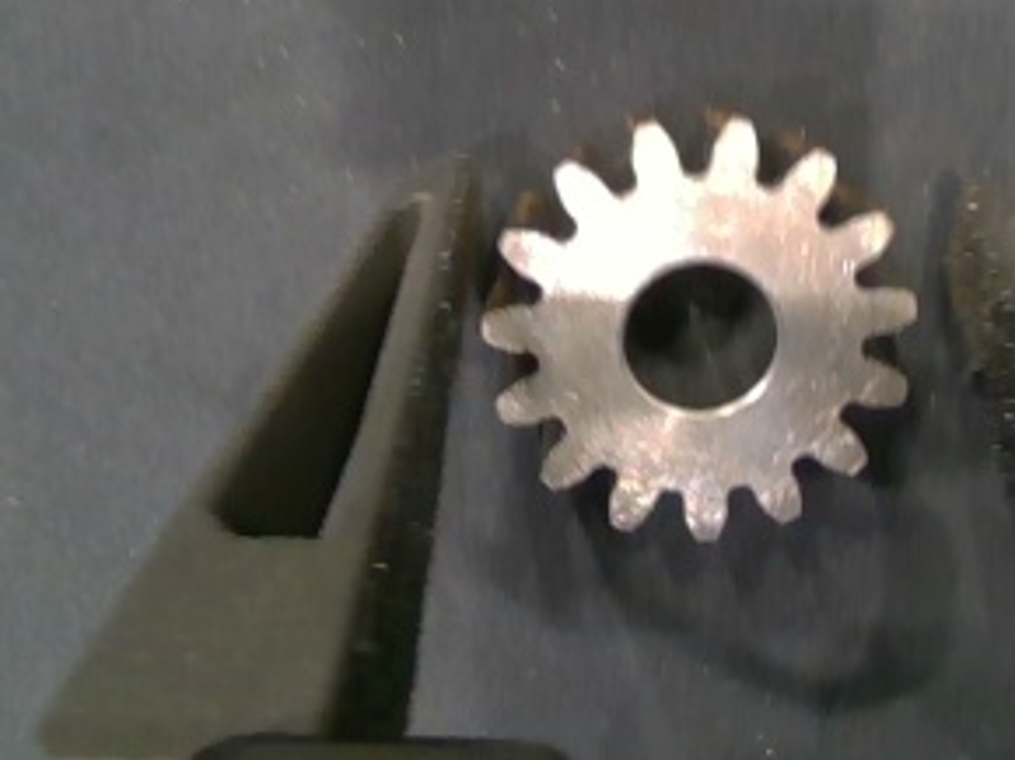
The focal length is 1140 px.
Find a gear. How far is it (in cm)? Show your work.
Position in the image: (698, 327)
Endpoints: (677, 491), (725, 123)
Span in the image = √((725 − 677)² + (491 − 123)²) = 371 px
Real span ≈ 4.0 cm
Depth = focal length × real span ÷ span in the image = 1140 × 4.0 ÷ 371 = 12.3 cm
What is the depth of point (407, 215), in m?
0.114
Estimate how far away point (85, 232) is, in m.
0.133
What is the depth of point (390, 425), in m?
0.087
